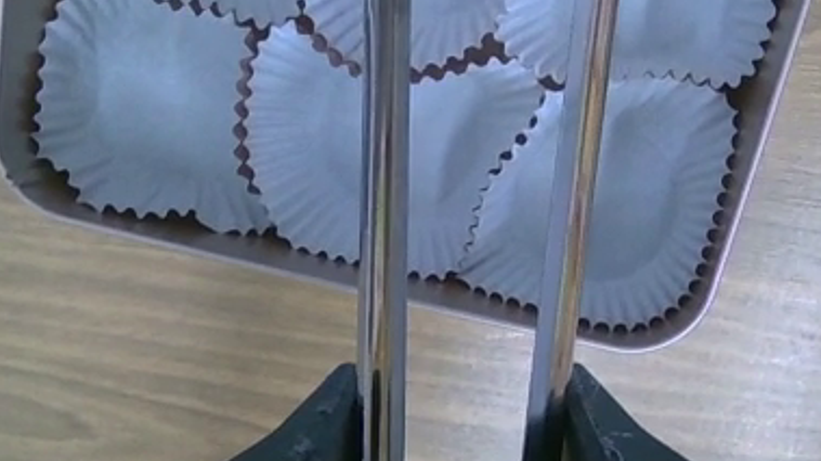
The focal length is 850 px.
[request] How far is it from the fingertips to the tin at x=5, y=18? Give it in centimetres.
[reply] ~14.5 cm
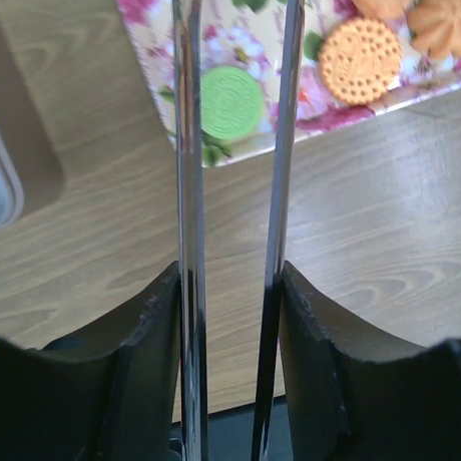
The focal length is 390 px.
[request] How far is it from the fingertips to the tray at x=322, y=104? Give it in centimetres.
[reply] ~14.6 cm
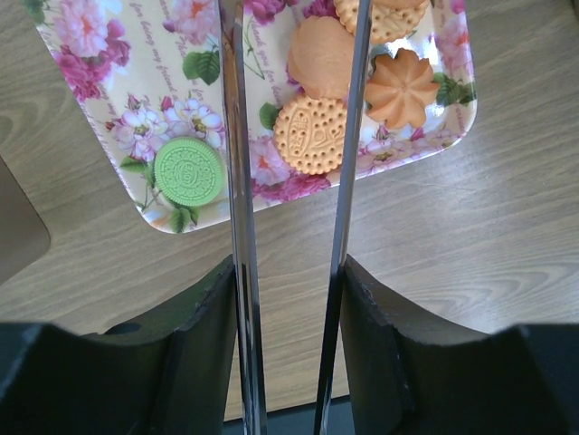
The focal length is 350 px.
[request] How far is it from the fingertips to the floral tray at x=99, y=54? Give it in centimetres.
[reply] ~16.8 cm
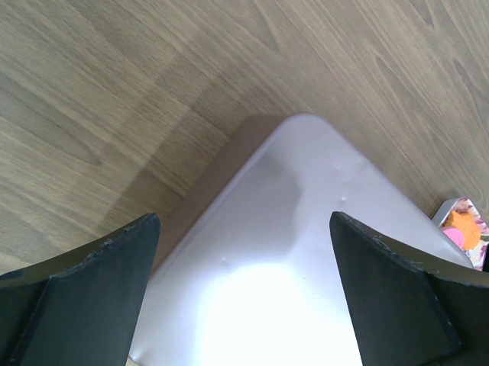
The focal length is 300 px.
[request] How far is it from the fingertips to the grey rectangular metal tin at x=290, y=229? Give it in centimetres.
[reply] ~3.6 cm
